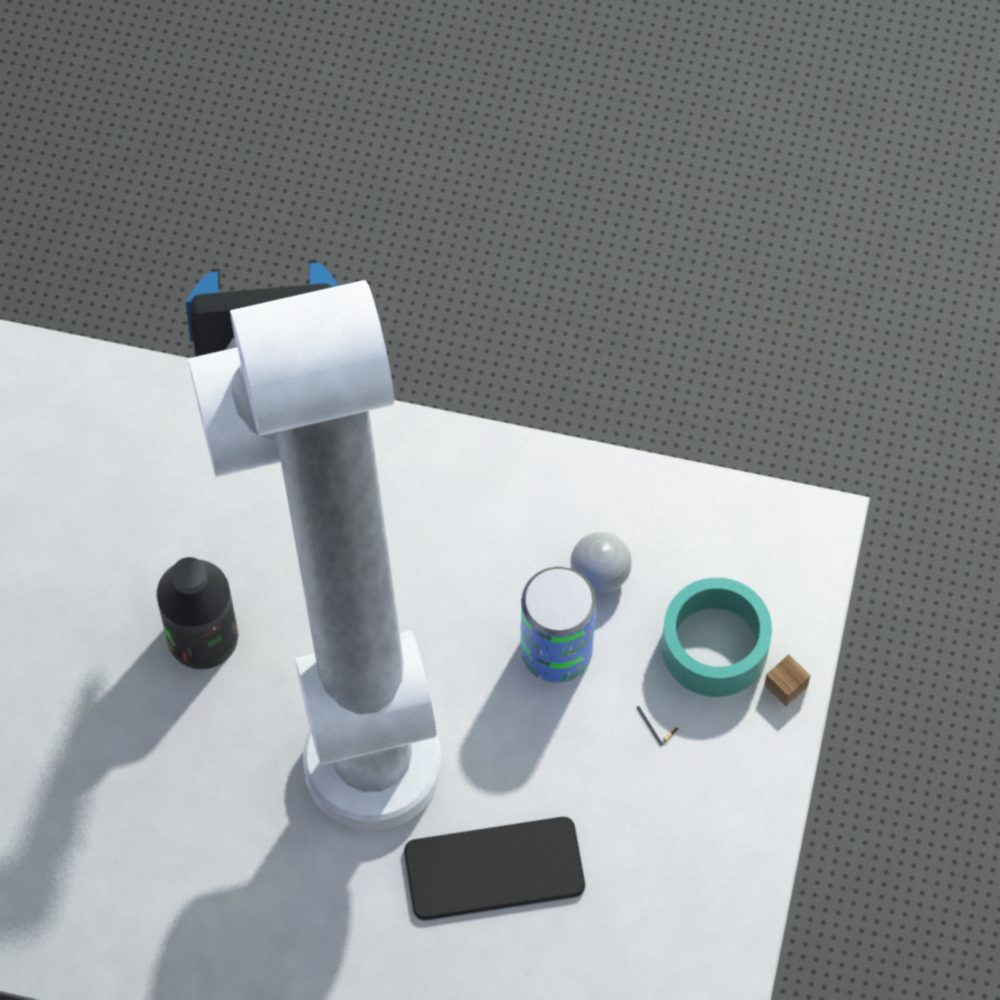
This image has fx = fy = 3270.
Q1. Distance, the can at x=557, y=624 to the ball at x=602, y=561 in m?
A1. The distance is about 0.12 metres.

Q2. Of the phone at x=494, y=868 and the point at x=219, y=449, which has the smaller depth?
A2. The point at x=219, y=449, by the look of it.

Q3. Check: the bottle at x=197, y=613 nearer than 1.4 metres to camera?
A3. no

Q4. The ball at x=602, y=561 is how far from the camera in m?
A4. Somewhere near 2.96 metres.

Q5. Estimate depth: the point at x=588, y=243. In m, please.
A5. 4.12 metres or so.

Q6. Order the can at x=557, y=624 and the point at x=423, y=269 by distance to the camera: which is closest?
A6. The closer one is the can at x=557, y=624.

